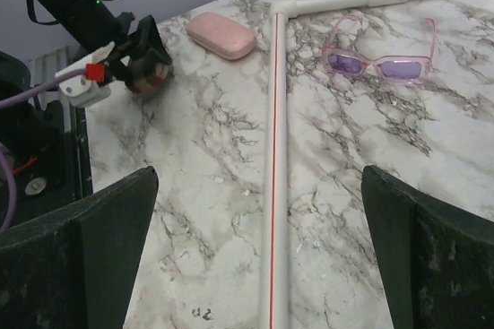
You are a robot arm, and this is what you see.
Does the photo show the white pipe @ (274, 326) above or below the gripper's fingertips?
Below.

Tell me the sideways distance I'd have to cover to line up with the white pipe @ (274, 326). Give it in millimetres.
Right by 9 mm.

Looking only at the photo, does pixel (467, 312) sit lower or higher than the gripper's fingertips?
Lower.

